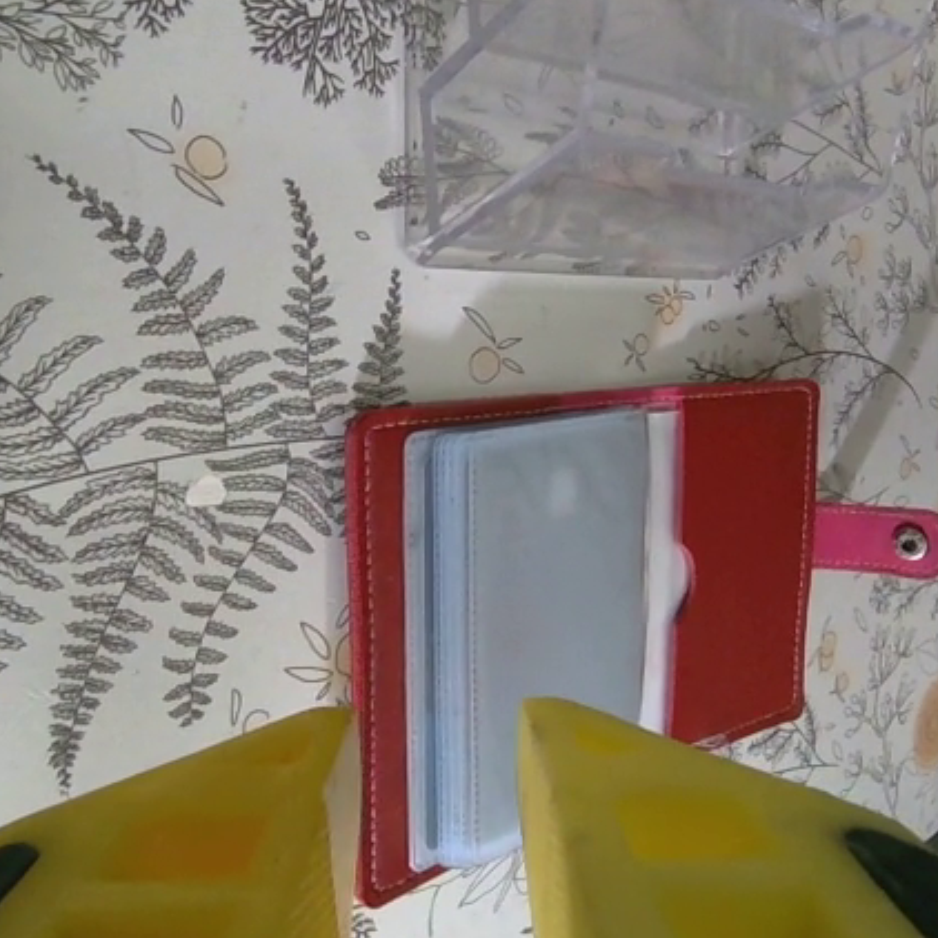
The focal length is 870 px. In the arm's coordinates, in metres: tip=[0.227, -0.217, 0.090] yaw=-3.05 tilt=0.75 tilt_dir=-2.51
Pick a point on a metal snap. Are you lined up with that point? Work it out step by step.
Metal snap: at (912, 543)
Going straight down, the gripper lands at: (172, 596)
Gap right in the image: about 0.215 m
Gap up in the image: about -0.019 m (measured in the arm's xy plane; from this camera angle, the point appears above the landing spot)
Image right, in the arm's axes = (cos(yaw), sin(yaw)) = (cos(-3.05), sin(-3.05)) = (-0.996, -0.091)
Image up, in the arm's axes = (-sin(yaw), cos(yaw)) = (0.091, -0.996)
Move = gap right * image right + gap up * image up = 0.215 * (-0.996, -0.091) + (-0.019) * (0.091, -0.996) = (-0.216, -0.001) m
Target = tip + move = (0.227, -0.217) + (-0.216, -0.001) = (0.011, -0.218) m
Distance to move = sqrt((-0.216)^2 + (-0.001)^2) = 0.216 m
Lined up (within 0.02 m)? 0.216 >= 0.02, so no
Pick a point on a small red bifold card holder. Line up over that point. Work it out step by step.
Small red bifold card holder: at (754, 527)
Going straight down, the gripper lands at: (172, 596)
Gap right in the image: about 0.166 m
Gap up in the image: about -0.010 m (measured in the arm's xy plane; from this camera angle, the point appears above the landing spot)
Image right, in the arm's axes = (cos(yaw), sin(yaw)) = (cos(-3.05), sin(-3.05)) = (-0.996, -0.091)
Image up, in the arm's axes = (-sin(yaw), cos(yaw)) = (0.091, -0.996)
Move = gap right * image right + gap up * image up = 0.166 * (-0.996, -0.091) + (-0.010) * (0.091, -0.996) = (-0.166, -0.005) m
Target = tip + move = (0.227, -0.217) + (-0.166, -0.005) = (0.061, -0.222) m
Distance to move = sqrt((-0.166)^2 + (-0.005)^2) = 0.166 m
Lined up already (within 0.02 m)? 0.166 >= 0.02, so no
